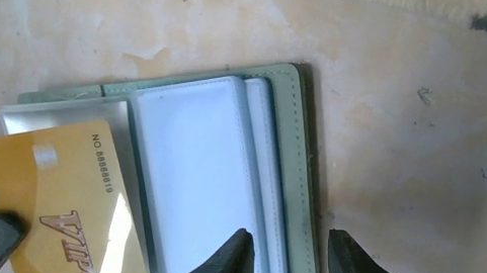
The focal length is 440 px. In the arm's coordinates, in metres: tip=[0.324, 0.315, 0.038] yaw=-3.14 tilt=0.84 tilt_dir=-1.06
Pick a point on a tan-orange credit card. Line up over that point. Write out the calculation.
Tan-orange credit card: at (52, 176)
Going straight down, the gripper lands at: (312, 226)
Error right in the picture ~ -0.103 m
Error up in the picture ~ 0.014 m
Picture right, in the arm's axes = (cos(yaw), sin(yaw)) = (cos(-3.14), sin(-3.14)) = (-1.000, -0.002)
Picture up, in the arm's axes = (-sin(yaw), cos(yaw)) = (0.002, -1.000)
Move = error right * picture right + error up * picture up = -0.103 * (-1.000, -0.002) + 0.014 * (0.002, -1.000) = (0.103, -0.014) m
Target = tip + move = (0.324, 0.315) + (0.103, -0.014) = (0.427, 0.301) m
Distance to move = sqrt(0.103**2 + (-0.014)**2) = 0.104 m
Lined up before the move (within 0.02 m)? 0.104 >= 0.02, so no
